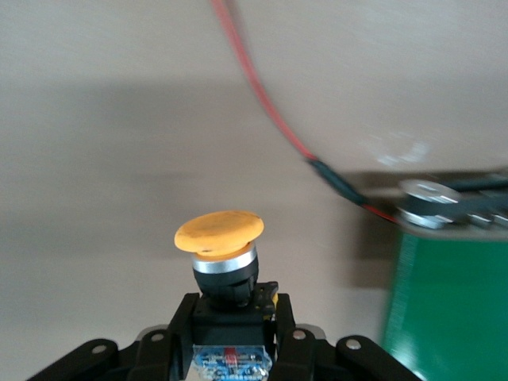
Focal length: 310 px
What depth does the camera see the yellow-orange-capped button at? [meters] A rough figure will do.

0.13m from the camera.

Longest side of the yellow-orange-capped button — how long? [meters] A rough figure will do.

0.04m, roughly.

